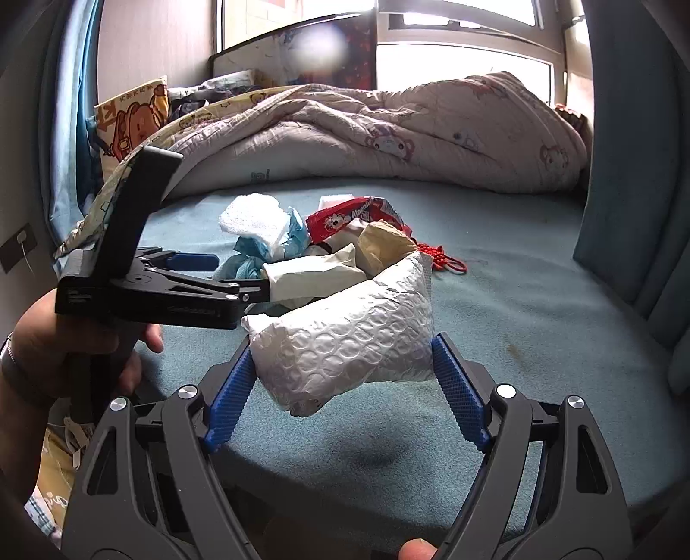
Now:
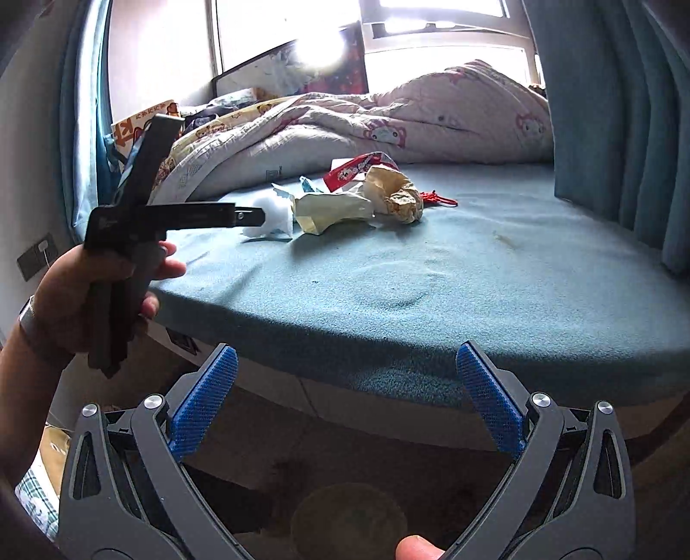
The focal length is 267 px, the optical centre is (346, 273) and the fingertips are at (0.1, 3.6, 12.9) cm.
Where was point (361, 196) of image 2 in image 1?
[351, 266]
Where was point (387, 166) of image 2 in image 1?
[388, 223]
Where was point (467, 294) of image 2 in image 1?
[456, 448]
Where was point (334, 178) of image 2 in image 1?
[321, 225]
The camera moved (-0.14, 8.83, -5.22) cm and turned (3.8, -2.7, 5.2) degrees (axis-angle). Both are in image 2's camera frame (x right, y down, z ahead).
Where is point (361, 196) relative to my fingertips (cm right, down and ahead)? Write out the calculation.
In image 1: (351, 266)
Lens distortion: small
Without the rotation = (351, 266) rotated by (-3.8, 2.7, -5.2) degrees = (364, 283)
Shift in y = 283 - 196 = 87 px
Pixels from centre = 283 - 273 = 10 px
Depth = (focal length × move down - pixels from centre × move ahead) / shift = (267 × 8.83 - 10 × (-5.22)) / 87 = (2357.61 - (-52.2)) / 87 = 2409.81 / 87 = 27.7 cm
Right of the camera ≈ 1.6 cm
Down from the camera ≈ -8.3 cm
Offset = (right, down, depth) - fingertips = (1.6, -8.3, 27.7) - (0.1, 3.6, 12.9) = (1.5, -11.9, 14.8) cm
Between the fingers? no
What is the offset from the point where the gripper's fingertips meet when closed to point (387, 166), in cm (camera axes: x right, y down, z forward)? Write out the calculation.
In image 1: (388, 223)
Lens distortion: too large to triangulate
Estimated depth ≈ 29.3 cm
Right of the camera ≈ 4.8 cm
Down from the camera ≈ -12.6 cm
Offset = (right, down, depth) - fingertips = (4.8, -12.6, 29.3) - (0.1, 3.6, 12.9) = (4.7, -16.2, 16.4) cm
Between the fingers? no
